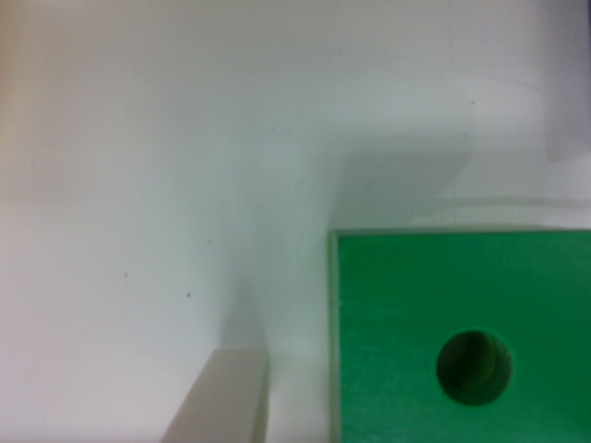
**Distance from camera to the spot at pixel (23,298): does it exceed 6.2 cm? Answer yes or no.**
yes

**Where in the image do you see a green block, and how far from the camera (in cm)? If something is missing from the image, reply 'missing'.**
(460,312), 12.2 cm

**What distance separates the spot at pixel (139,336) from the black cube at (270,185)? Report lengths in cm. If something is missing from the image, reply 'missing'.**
missing

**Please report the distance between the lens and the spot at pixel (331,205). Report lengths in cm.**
Its depth is about 15.0 cm.

